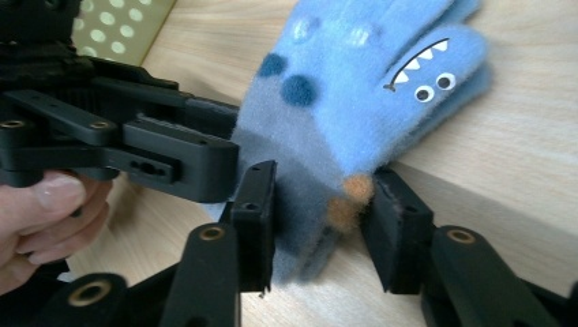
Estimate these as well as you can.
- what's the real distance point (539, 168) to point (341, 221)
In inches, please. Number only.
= 2.3
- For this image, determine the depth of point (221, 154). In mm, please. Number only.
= 100
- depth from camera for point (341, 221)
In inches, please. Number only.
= 3.8
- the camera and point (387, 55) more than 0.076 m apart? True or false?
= true
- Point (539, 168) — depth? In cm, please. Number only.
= 8.4
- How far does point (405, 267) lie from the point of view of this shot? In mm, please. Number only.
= 71
